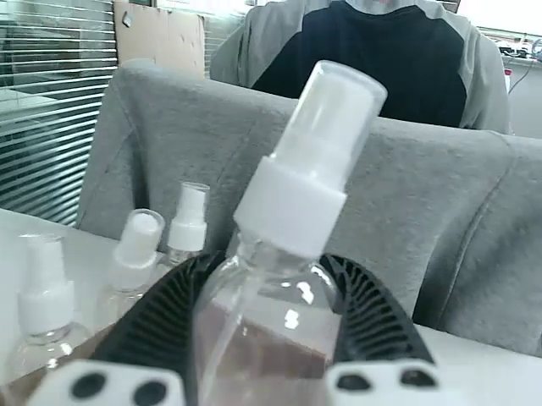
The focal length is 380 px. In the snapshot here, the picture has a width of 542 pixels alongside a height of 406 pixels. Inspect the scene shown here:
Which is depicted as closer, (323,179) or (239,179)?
(323,179)

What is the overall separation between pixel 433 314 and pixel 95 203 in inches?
14.91

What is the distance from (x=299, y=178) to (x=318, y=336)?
0.040 m

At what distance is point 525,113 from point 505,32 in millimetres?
446

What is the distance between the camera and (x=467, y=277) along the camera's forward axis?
1.150ft

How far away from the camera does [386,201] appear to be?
318 millimetres

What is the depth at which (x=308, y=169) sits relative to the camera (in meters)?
0.093

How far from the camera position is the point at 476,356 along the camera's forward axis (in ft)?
1.118

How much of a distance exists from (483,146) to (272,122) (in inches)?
6.45

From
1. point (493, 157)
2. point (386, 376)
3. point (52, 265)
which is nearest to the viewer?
point (386, 376)

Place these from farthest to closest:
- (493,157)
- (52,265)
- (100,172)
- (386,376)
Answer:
1. (100,172)
2. (493,157)
3. (52,265)
4. (386,376)

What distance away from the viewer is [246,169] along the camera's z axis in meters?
0.354

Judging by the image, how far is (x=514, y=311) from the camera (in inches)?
13.43

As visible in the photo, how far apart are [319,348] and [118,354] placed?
4.6cm

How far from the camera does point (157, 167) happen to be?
385 mm

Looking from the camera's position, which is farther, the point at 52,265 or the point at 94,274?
the point at 94,274

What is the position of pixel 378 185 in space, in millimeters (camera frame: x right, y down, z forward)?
(83, -15, 314)

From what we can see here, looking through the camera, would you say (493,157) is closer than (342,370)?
No

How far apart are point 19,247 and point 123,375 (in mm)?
385

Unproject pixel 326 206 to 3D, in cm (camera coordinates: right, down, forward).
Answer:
(1.2, 0.1, 9.5)

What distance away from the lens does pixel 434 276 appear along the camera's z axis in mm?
369

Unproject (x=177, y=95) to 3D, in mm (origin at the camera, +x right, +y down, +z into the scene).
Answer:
(-90, -98, 346)

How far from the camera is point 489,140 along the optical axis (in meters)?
0.287
